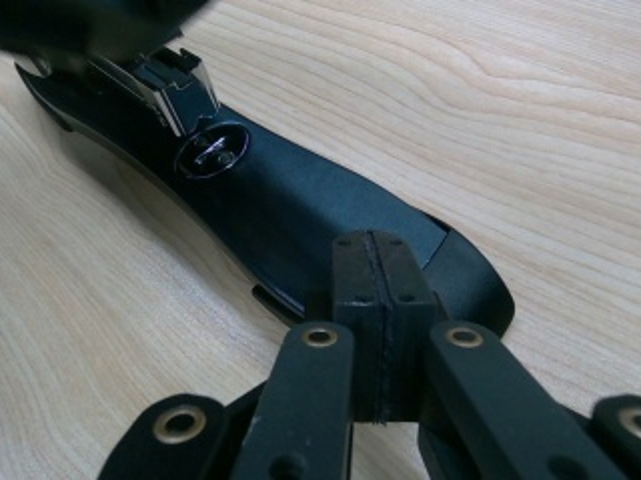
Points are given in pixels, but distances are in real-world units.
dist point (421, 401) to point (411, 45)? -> My estimate is 17.2 centimetres.
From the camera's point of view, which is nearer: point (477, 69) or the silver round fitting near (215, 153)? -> The silver round fitting near (215, 153), it seems.
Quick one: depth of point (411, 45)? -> About 19.7 centimetres from the camera.
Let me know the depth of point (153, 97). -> It's 12.8 centimetres away.
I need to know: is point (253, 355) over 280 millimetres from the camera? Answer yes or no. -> no
